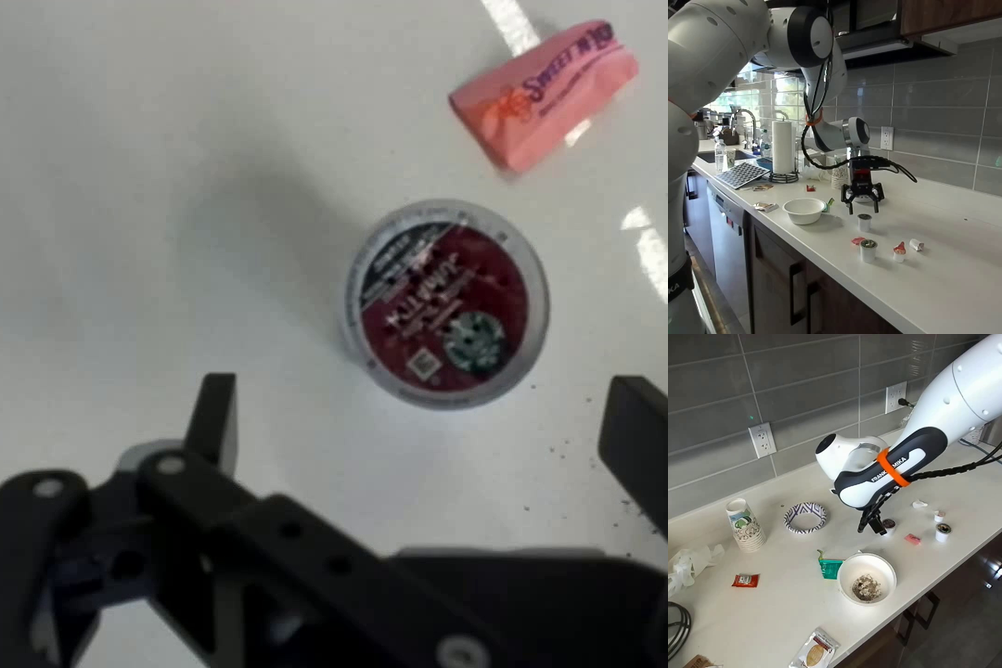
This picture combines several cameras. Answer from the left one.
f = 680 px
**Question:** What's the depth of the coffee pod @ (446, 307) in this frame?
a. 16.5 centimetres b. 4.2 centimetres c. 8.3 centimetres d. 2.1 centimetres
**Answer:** a.

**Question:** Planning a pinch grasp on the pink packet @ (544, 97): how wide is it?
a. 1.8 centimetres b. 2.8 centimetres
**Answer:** b.

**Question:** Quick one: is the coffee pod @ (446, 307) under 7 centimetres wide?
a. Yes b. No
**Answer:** a.

